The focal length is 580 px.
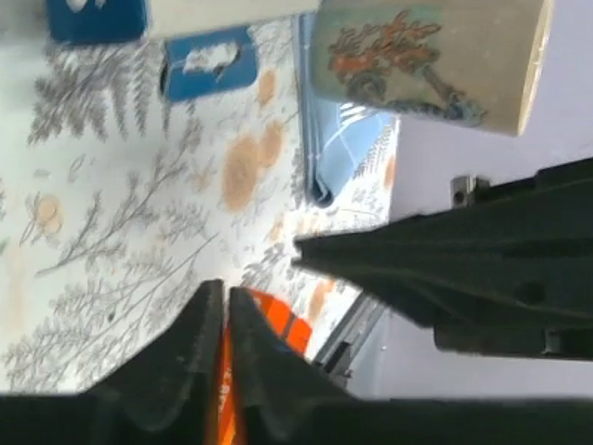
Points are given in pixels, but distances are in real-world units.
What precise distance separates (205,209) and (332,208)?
8.72 inches

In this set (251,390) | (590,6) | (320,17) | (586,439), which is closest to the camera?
(586,439)

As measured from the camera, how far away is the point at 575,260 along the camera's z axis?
0.20m

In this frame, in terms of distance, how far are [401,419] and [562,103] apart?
0.69 meters

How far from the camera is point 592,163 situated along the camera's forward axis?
0.716 ft

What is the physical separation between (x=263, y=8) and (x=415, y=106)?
220 mm

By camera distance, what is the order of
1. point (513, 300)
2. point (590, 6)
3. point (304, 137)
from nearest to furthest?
1. point (513, 300)
2. point (304, 137)
3. point (590, 6)

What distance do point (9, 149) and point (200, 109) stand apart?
12.0 centimetres

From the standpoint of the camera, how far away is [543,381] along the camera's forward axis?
0.77 m

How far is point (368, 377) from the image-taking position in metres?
0.82

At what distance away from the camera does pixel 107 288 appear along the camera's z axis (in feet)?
0.83

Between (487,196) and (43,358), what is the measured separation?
7.83 inches

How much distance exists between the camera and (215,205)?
32.8 centimetres

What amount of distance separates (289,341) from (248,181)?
129 millimetres

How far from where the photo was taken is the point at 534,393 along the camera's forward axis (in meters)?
0.79

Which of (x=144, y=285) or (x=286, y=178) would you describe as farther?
(x=286, y=178)

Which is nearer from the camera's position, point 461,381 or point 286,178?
point 286,178

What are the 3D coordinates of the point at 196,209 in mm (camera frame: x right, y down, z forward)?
(-54, -7, 309)

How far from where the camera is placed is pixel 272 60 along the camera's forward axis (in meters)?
0.35

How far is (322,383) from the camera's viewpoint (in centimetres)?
8.4

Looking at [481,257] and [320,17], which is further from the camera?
[320,17]

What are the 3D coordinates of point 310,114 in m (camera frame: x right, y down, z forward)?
(0.009, -0.077, 0.420)

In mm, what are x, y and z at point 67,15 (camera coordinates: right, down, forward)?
(-57, -51, 139)
